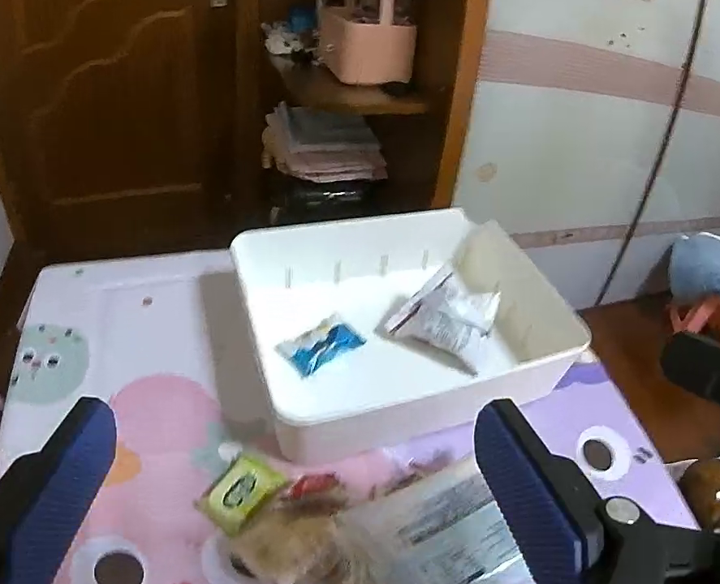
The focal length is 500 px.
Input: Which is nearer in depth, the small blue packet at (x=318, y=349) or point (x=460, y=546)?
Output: Point (x=460, y=546), it seems.
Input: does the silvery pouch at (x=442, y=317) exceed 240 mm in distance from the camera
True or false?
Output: True.
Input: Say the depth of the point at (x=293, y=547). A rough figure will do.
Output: Somewhere near 308 mm.
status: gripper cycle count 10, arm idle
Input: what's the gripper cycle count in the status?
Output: The gripper cycle count is 10.
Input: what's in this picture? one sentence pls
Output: A gripper's two dark blue fingers reach over a cartoon-printed table with a white bin holding two packets, and more packets lie in front of it.
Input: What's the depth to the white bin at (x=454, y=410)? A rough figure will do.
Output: 438 mm.
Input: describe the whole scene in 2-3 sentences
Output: A white plastic bin with a blue packet and a white packet inside sits on a table with a pastel cartoon print. In front of it, between the gripper fingers, are a green packet and some other packaging. Behind the table are a brown wooden door, a shelf with a pink container and folded items, and a pale wall with pinkish bands.
